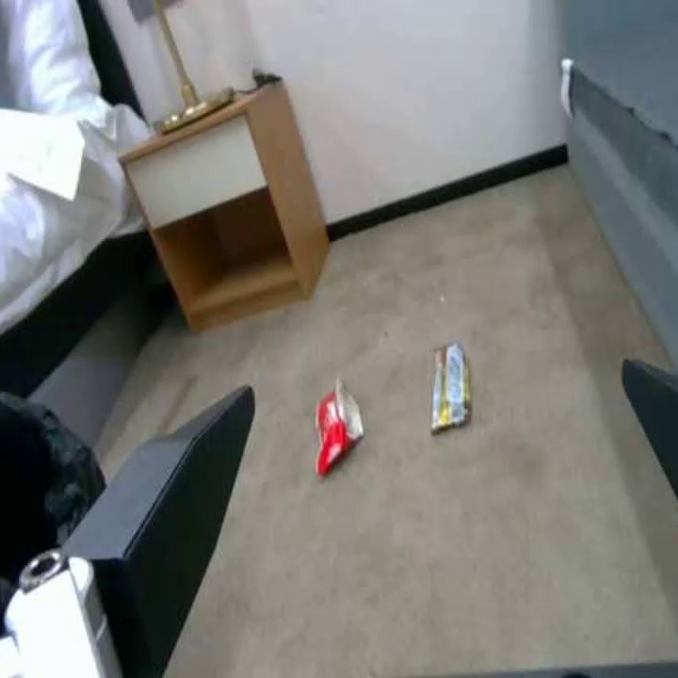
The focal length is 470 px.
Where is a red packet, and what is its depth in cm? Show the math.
Position in the image: (338, 417)
Edges: (317, 427), (363, 427)
Size in the image = 363 − 317 = 46 px
Actual size ≈ 8.7 cm
Depth = focal length × actual size / size in the image = 470 × 8.7 / 46 = 88.9 cm
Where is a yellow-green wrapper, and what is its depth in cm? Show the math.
Position in the image: (451, 403)
Edges: (434, 387), (470, 389)
Size in the image = √((470 − 434)² + (389 − 387)²) = 36 px
Actual size ≈ 7.1 cm
Depth = focal length × actual size / size in the image = 470 × 7.1 / 36 = 92.7 cm
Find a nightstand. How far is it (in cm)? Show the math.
Position in the image: (222, 186)
Edges: (155, 244), (312, 181)
Size in the image = √((312 − 155)² + (244 − 181)²) = 169 px
Actual size ≈ 48.6 cm
Depth = focal length × actual size / size in the image = 470 × 48.6 / 169 = 135.2 cm
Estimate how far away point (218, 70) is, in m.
1.449
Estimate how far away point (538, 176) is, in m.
1.477
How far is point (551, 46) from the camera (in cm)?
135.3
